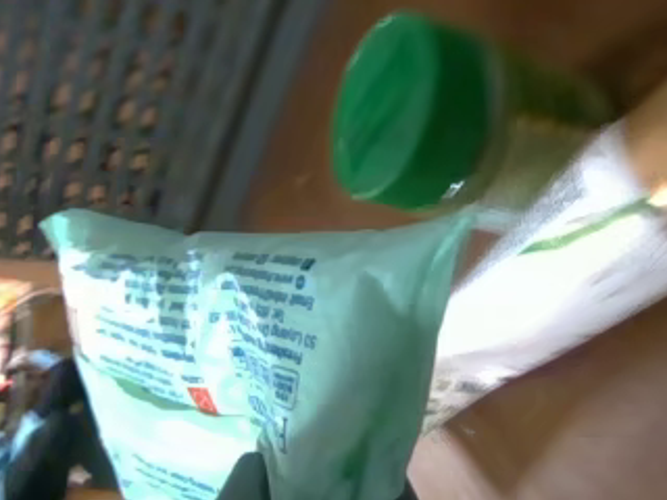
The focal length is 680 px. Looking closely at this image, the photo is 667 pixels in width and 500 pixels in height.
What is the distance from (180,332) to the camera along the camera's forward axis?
0.117 meters

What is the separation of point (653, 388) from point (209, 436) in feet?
0.527

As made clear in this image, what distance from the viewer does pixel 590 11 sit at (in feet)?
0.880

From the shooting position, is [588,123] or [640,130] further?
[588,123]

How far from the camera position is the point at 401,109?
0.724ft

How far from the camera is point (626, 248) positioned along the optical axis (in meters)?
0.188

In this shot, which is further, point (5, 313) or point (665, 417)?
point (5, 313)

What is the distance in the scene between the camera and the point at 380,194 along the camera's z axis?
227 mm

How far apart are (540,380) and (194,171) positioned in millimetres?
366

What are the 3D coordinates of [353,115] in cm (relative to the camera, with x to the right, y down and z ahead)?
(0.7, -5.0, 25.0)

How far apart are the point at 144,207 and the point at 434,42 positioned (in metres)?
0.385

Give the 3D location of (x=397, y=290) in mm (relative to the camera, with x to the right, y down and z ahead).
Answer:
(8, 5, 89)

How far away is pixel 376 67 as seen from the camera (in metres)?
0.239

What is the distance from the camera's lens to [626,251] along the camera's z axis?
0.616 feet

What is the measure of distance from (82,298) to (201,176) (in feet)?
1.402

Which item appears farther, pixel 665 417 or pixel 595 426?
pixel 595 426

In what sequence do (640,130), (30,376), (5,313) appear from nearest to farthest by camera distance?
(640,130)
(30,376)
(5,313)

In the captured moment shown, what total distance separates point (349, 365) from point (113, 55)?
433 millimetres

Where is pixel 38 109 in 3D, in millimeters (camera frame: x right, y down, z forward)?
(-206, -98, 463)

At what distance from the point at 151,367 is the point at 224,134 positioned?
43.4 cm

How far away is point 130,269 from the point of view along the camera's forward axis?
0.126 meters

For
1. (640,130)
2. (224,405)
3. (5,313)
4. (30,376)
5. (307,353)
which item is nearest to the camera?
(307,353)

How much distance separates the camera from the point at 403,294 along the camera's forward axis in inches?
3.49
